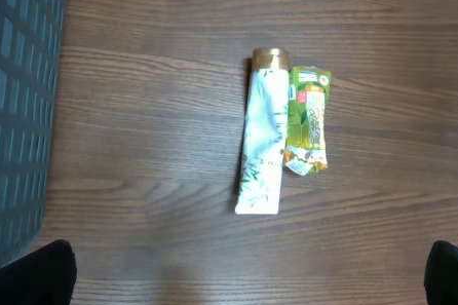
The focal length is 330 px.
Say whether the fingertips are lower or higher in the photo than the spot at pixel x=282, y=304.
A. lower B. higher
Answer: B
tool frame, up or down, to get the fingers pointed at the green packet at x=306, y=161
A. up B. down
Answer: B
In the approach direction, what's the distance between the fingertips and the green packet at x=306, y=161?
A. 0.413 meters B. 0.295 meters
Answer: B
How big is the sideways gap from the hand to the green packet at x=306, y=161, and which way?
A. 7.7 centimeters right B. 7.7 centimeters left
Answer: A
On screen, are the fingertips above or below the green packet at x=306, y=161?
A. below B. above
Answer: A
